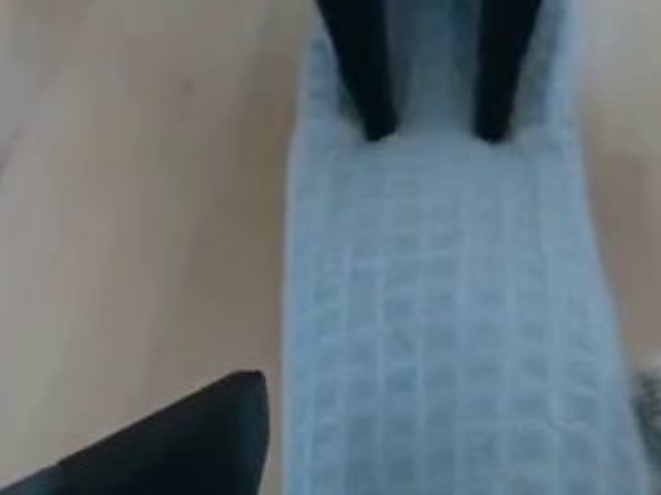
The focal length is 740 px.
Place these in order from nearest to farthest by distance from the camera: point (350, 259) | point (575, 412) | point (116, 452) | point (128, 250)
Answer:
point (116, 452) → point (575, 412) → point (350, 259) → point (128, 250)

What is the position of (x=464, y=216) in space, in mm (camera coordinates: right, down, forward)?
(28, -6, 151)

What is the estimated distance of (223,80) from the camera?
20.5 centimetres

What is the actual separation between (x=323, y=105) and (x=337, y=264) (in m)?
0.048

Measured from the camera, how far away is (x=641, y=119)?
0.643 ft

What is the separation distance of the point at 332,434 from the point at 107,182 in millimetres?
93

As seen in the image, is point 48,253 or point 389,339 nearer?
point 389,339

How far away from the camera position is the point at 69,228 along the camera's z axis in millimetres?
182

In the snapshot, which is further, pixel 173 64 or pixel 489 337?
pixel 173 64

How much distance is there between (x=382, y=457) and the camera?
0.124 m

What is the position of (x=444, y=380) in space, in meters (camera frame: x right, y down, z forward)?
(0.020, 0.023, 0.128)

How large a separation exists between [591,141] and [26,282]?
0.141m

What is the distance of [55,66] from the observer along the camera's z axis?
207mm

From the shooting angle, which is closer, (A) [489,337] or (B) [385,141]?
(A) [489,337]

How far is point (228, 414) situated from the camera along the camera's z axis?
104 mm

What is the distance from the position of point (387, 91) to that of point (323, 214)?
1.30 inches

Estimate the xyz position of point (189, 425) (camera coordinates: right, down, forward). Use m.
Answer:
(-0.017, 0.022, 0.095)

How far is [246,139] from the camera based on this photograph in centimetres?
19.4

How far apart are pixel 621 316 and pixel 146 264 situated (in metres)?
0.110

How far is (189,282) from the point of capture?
174 millimetres

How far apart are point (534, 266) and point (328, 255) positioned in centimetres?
4.1

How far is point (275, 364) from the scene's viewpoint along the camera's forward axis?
0.163 m

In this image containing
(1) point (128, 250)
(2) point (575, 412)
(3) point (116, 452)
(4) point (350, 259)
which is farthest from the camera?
(1) point (128, 250)
